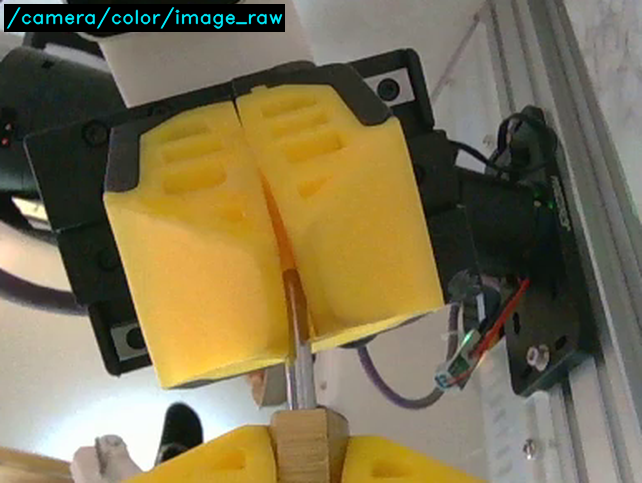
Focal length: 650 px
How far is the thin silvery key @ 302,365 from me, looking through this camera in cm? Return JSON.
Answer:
{"value_cm": 8.8}
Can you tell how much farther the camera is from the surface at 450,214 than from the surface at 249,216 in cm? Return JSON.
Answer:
{"value_cm": 7.4}
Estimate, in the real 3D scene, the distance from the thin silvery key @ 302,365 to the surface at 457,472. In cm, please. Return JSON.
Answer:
{"value_cm": 2.3}
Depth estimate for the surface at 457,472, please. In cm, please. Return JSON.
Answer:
{"value_cm": 7.8}
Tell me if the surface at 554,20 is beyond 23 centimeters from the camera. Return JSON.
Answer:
{"value": true}
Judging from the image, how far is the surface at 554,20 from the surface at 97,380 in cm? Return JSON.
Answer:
{"value_cm": 304.1}
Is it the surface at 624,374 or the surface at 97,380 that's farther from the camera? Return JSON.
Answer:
{"value": "surface at 97,380"}
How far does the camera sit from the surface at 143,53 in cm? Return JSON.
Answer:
{"value_cm": 15.0}
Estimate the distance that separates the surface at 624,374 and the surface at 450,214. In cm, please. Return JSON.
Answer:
{"value_cm": 19.5}
